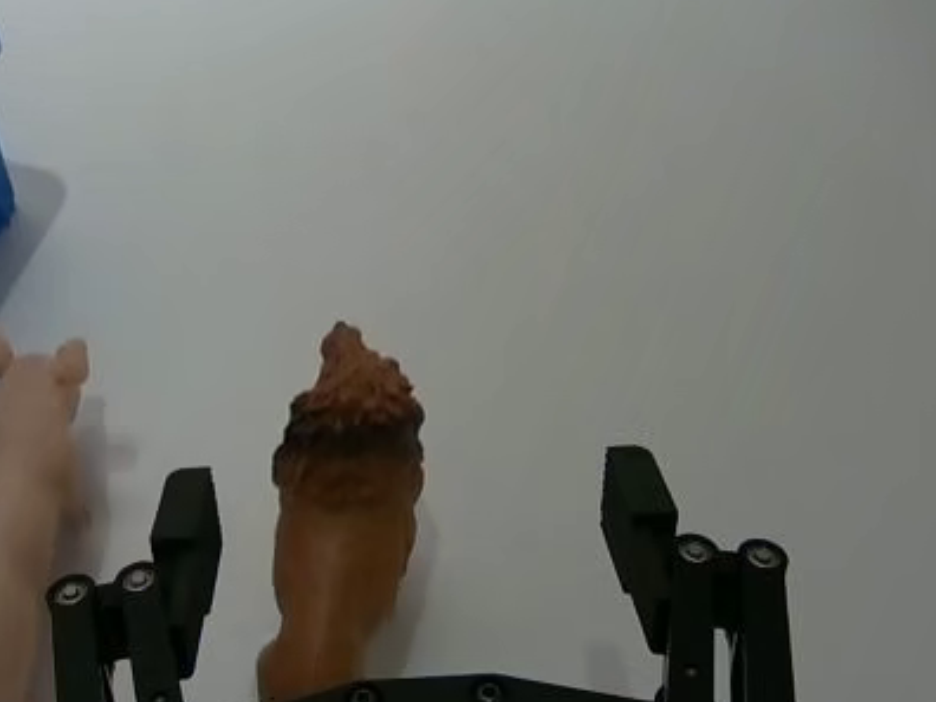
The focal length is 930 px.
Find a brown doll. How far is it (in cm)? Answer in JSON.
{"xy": [348, 464], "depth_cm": 19.1}
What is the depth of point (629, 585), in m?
0.16
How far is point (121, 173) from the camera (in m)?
0.34
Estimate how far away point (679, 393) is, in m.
0.29
